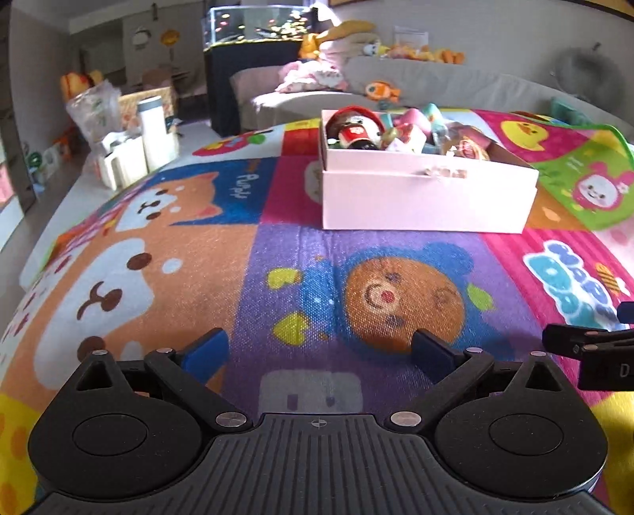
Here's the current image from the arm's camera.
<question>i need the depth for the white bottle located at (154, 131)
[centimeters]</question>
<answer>58.9cm.</answer>
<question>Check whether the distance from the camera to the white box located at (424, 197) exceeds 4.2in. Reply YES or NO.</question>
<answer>YES</answer>
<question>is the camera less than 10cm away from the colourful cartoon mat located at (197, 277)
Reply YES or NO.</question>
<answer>NO</answer>
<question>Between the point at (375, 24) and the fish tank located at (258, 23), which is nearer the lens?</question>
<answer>The point at (375, 24).</answer>
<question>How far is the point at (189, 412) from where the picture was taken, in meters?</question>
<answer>About 0.064m.</answer>
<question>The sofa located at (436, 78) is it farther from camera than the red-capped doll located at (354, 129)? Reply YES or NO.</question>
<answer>YES</answer>
